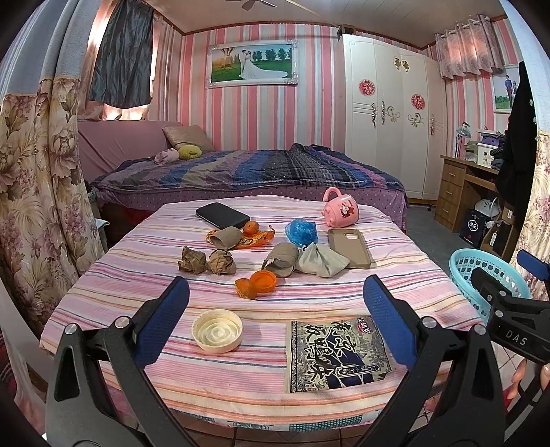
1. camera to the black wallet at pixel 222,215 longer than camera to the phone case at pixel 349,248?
Yes.
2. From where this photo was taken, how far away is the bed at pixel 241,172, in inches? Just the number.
46.0
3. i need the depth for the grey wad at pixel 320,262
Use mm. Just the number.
332
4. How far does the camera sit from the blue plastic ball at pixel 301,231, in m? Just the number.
0.406
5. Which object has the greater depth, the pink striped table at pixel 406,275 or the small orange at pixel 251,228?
small orange
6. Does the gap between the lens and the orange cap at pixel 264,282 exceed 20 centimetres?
Yes.
